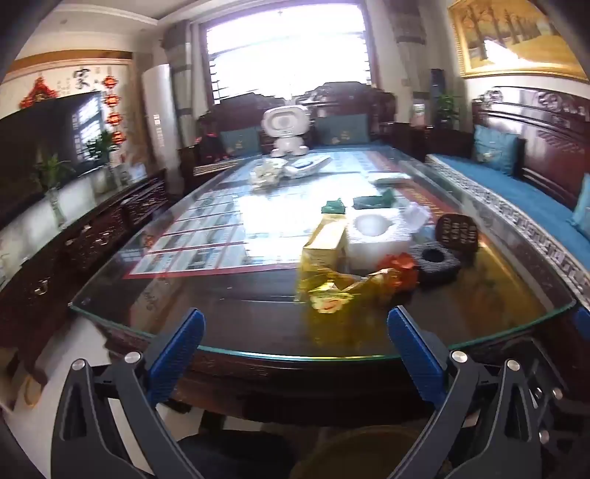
[request] Q: distance between the spot at pixel (135, 84) and the spot at pixel (355, 176)?
A) 277 cm B) 127 cm
[reply] A
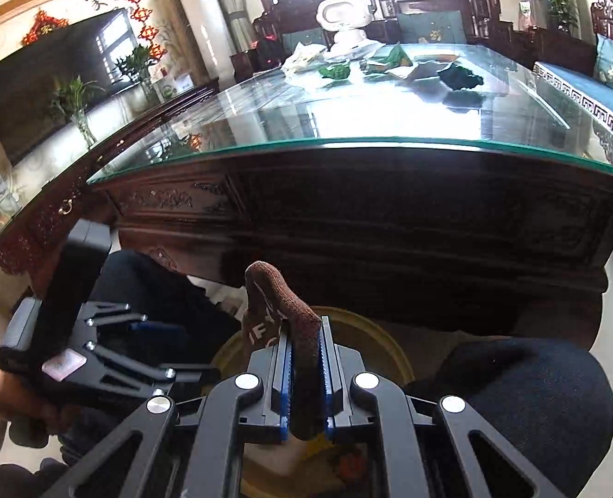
[request] Q: distance between the spot at pixel (511, 227) and the spot at pixel (64, 181)?
A) 178 cm B) 596 cm C) 326 cm
[reply] A
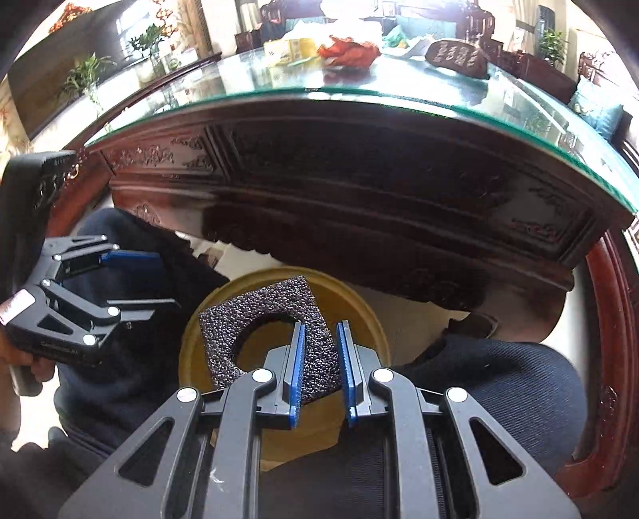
[request] Q: distance between the spot at pixel (387, 408) and the spot at pixel (244, 93)?
A) 16 cm B) 39 cm C) 25 cm
[reply] C
